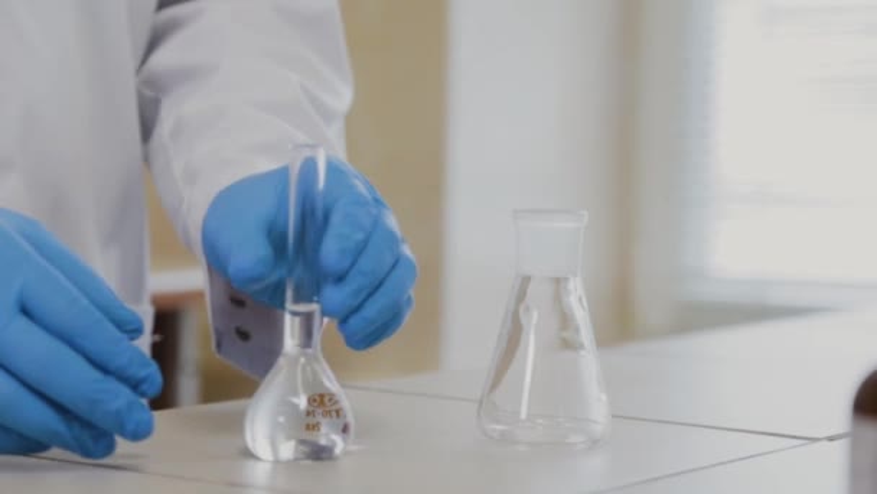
[INFO] the blue latex glove at pixel x=342, y=250 aperture needed: 4 inches
[INFO] the glass volumetric flask at pixel x=302, y=366 vs the erlenmeyer flask rim bigger: the glass volumetric flask
[INFO] the blue latex glove at pixel x=342, y=250 camera distance: 40 inches
[INFO] measured distance the erlenmeyer flask rim at pixel x=551, y=217 to the glass volumetric flask at pixel x=302, y=366: 5 inches
